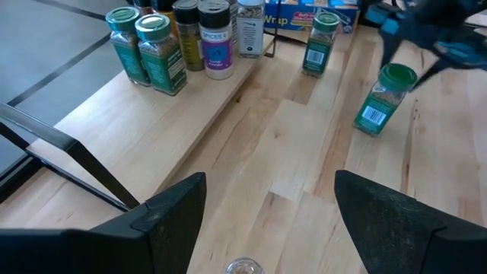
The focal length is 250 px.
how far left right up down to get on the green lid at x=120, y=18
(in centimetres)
Left: 17.5 centimetres / up: 9.5 centimetres
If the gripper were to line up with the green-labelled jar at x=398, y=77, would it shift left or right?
Right
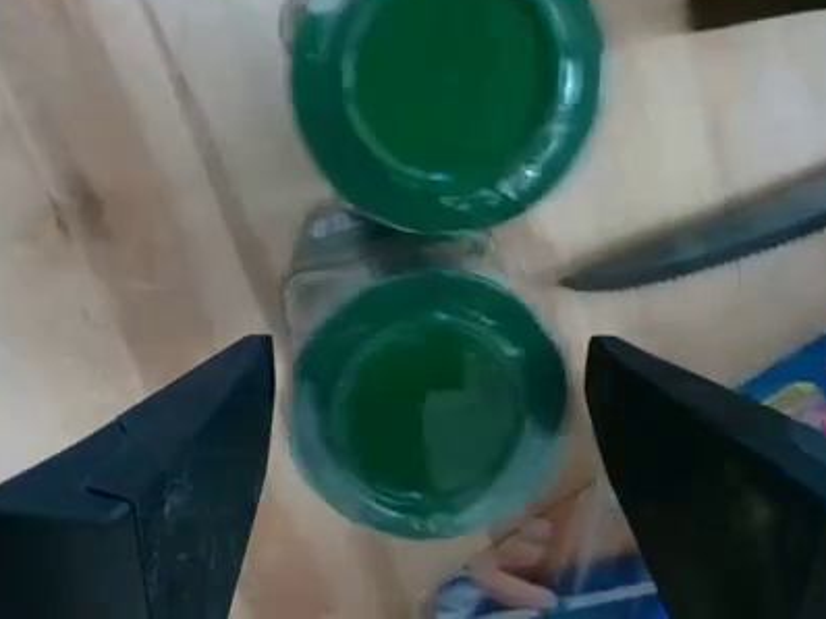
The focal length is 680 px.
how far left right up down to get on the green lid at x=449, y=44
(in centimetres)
Right: 0.0 centimetres / up: 4.9 centimetres
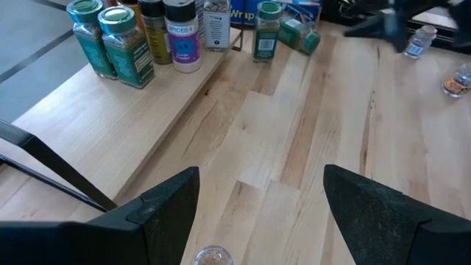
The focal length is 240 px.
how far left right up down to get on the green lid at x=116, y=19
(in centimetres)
Left: 16.2 centimetres / up: 9.0 centimetres
